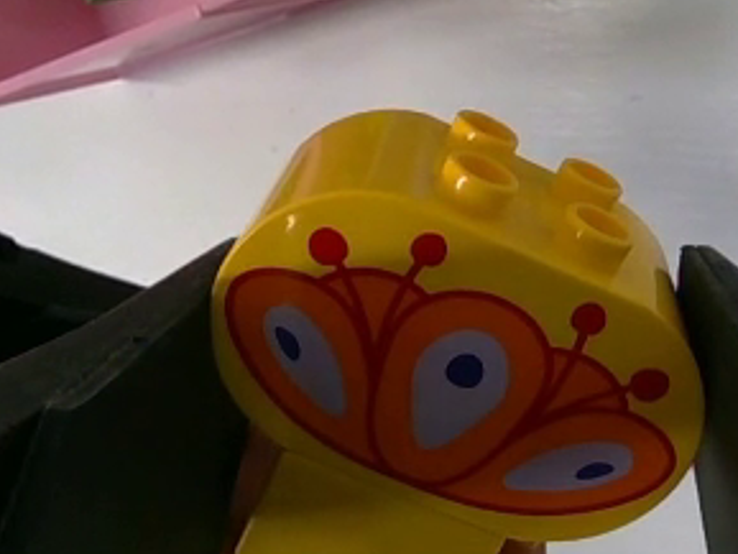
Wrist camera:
**Could you estimate how far point column 721, row 128 is from the camera? No need to be exact.**
26 centimetres.

**Can you tell how far point column 402, row 225 is from the camera? No need to be exact.**
11 centimetres.

**As seen in the photo, which lies farther from the camera: point column 82, row 506 or point column 159, row 552?**
Point column 159, row 552.

